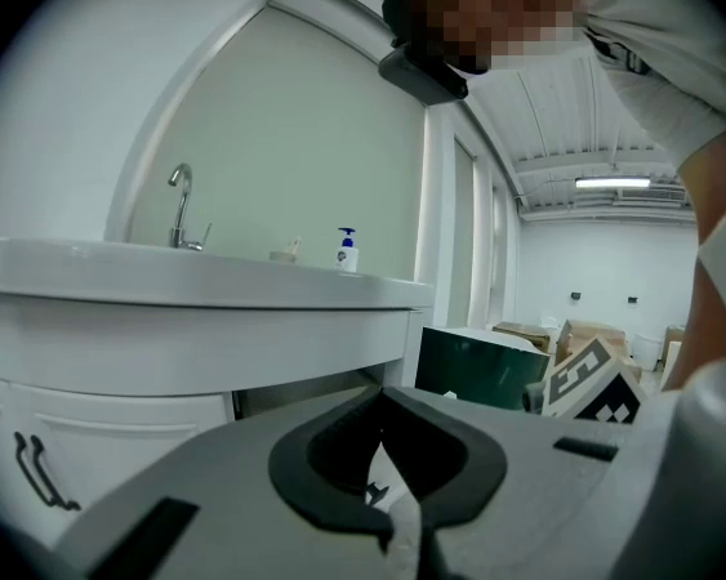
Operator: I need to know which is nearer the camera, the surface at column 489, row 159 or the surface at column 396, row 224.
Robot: The surface at column 396, row 224
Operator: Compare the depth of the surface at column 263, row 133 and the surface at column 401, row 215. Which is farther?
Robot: The surface at column 401, row 215
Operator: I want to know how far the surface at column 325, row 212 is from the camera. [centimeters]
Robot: About 96.2 cm
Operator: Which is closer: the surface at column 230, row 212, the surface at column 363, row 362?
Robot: The surface at column 363, row 362
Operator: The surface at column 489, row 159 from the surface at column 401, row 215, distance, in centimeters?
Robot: About 202.5 cm
